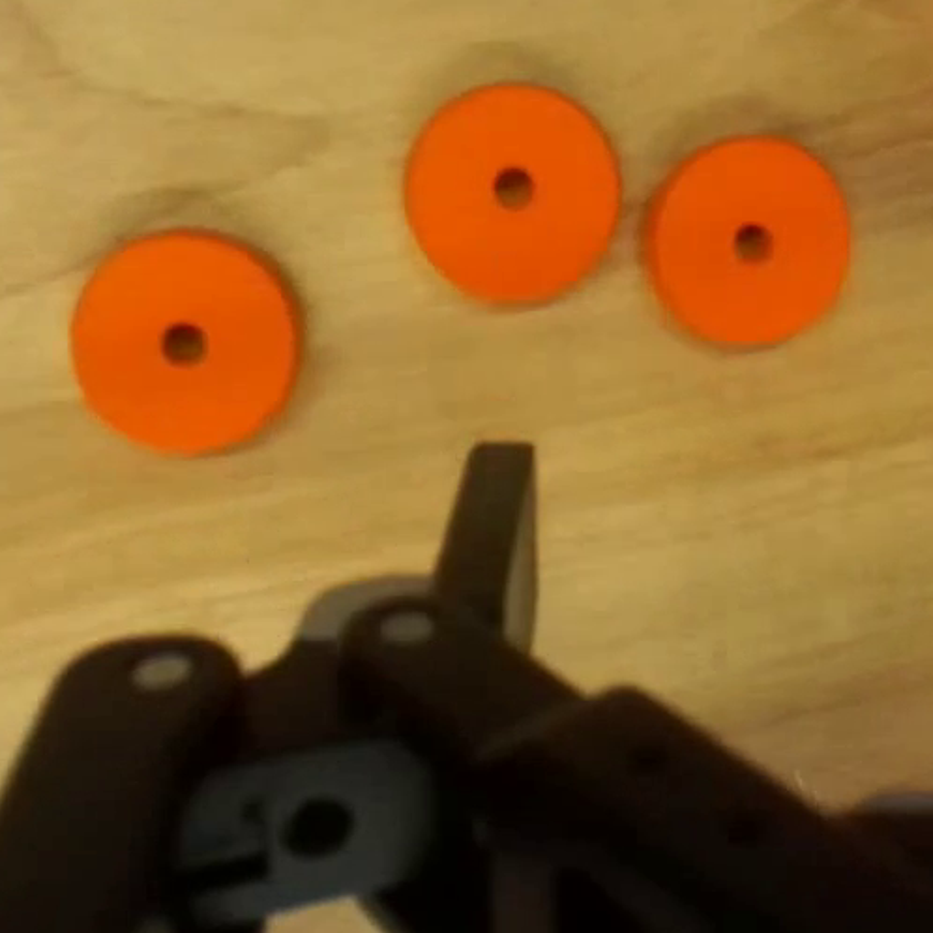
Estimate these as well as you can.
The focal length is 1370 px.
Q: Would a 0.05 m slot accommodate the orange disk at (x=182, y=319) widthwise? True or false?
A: true
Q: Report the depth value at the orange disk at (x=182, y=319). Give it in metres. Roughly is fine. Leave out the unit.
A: 0.22
